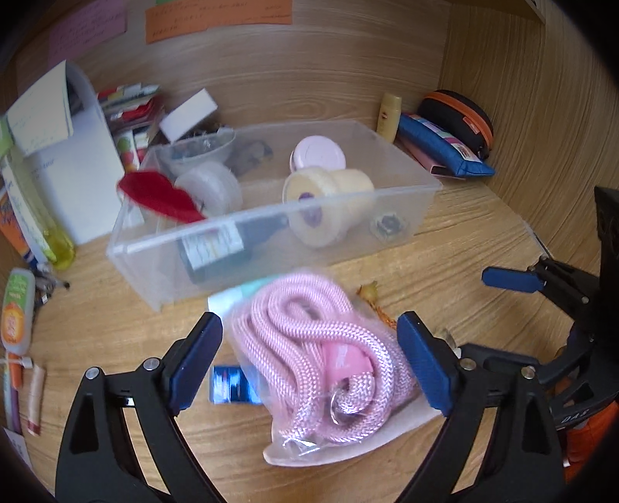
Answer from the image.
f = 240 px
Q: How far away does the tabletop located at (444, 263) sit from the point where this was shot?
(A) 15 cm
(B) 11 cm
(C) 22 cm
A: (C) 22 cm
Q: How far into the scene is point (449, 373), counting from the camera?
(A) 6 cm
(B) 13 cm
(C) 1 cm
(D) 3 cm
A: (A) 6 cm
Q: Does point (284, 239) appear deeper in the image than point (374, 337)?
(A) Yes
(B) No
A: (A) Yes
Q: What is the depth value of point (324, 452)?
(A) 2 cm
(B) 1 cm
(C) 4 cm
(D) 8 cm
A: (D) 8 cm
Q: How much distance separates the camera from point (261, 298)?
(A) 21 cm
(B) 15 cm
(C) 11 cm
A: (B) 15 cm
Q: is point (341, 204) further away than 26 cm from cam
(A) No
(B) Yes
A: (A) No
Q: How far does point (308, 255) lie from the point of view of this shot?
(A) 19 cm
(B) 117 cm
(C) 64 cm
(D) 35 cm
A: (A) 19 cm
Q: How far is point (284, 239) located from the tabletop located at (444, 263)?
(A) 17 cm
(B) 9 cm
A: (A) 17 cm
